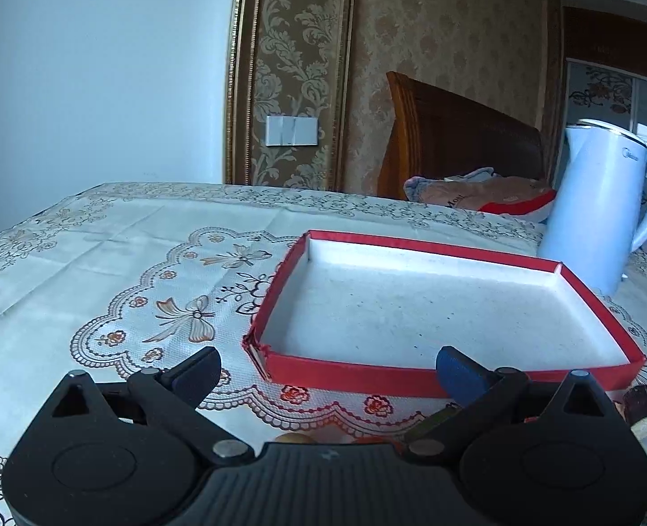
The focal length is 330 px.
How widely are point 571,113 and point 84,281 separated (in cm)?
398.7

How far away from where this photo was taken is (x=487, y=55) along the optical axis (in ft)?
4.815

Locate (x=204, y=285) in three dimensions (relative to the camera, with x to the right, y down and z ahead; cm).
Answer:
(-11.4, 2.1, 30.8)

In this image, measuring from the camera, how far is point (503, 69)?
1608mm

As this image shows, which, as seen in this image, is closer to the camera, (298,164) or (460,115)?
(298,164)

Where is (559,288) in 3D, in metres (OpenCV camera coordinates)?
(0.285, 0.029, 0.330)

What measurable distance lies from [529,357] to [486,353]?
0.139 feet

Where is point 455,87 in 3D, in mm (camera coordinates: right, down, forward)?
(647, -871, 1399)

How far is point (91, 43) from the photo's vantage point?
1.956 ft

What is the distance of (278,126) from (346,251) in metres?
0.697

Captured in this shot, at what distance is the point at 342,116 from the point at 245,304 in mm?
917

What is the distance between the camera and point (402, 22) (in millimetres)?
1067

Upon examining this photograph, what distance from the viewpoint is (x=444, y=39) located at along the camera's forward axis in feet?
4.050

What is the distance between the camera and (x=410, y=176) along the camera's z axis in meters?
1.191

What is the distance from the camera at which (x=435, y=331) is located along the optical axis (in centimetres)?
26.5

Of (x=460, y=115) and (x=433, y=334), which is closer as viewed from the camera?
(x=433, y=334)

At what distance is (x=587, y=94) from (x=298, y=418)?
394.6 cm

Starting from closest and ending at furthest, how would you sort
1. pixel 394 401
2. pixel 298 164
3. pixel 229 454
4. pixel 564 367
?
pixel 229 454, pixel 394 401, pixel 564 367, pixel 298 164

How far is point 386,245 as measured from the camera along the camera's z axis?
0.353m

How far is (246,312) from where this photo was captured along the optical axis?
0.274m

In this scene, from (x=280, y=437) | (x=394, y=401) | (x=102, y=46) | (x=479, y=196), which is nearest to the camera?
(x=280, y=437)

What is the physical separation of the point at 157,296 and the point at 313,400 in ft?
0.591

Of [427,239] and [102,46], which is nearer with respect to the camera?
[427,239]
